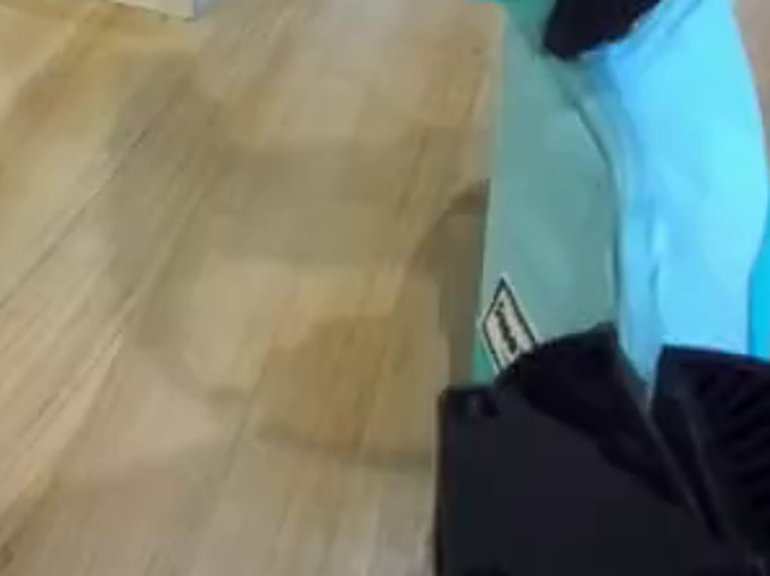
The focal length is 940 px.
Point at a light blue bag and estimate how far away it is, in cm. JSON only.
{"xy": [629, 244], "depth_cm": 21.0}
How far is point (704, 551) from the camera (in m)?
0.107
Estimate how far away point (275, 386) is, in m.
0.291
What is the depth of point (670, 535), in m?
0.111
